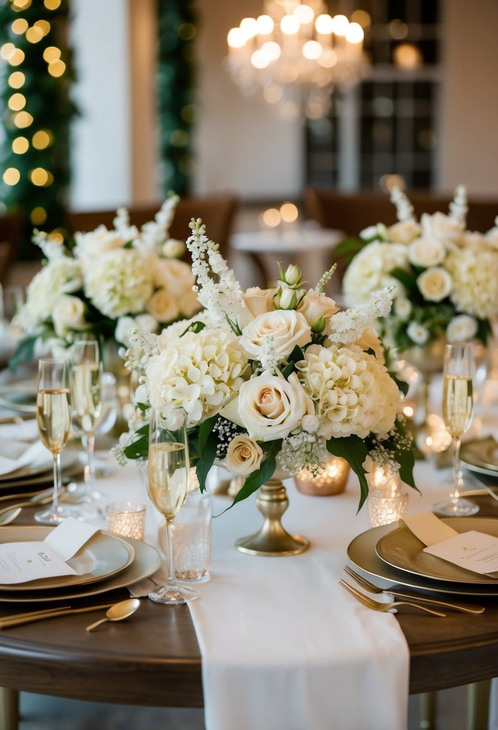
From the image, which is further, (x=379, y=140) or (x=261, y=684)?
(x=379, y=140)

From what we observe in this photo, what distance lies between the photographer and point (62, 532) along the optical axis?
47.0 inches

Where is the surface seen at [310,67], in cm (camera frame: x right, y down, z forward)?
(47, -227, 669)

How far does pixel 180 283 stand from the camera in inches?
72.3

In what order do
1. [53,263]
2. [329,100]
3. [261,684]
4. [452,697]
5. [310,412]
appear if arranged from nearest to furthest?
[261,684] → [310,412] → [53,263] → [452,697] → [329,100]

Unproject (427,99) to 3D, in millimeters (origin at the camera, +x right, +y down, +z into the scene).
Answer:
(1959, -2919, 9617)

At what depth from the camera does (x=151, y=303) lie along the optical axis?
1812 mm

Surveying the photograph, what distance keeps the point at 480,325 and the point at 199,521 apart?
0.96 m

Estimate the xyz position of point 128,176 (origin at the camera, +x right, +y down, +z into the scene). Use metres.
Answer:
(-0.87, -1.37, 6.34)

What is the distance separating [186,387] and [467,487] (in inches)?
24.8

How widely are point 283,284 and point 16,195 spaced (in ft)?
14.2

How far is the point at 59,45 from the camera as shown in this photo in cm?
519

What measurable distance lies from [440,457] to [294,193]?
320 inches

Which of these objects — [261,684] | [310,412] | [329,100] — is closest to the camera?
[261,684]

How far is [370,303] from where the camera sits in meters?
1.11

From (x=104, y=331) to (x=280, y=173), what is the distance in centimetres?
795

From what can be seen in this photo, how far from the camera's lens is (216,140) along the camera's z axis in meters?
9.40

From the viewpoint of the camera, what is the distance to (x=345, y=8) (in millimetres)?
9133

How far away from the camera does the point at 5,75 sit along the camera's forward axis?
5.13 meters

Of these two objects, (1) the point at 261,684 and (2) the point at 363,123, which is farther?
(2) the point at 363,123

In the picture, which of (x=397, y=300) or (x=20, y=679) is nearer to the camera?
(x=20, y=679)

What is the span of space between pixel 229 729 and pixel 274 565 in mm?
288

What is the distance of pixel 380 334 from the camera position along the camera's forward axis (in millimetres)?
1811
